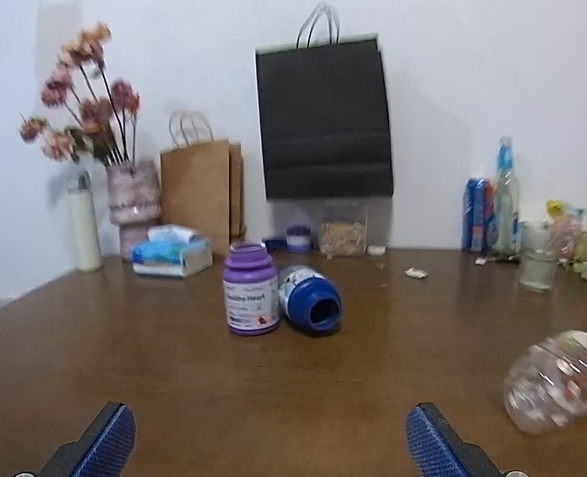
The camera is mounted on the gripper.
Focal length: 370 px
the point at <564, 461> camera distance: 7.0 inches
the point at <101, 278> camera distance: 27.1 inches
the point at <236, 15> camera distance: 30.2 inches
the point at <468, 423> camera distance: 9.4 inches
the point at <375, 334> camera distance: 15.9 inches
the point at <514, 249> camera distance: 28.5 inches
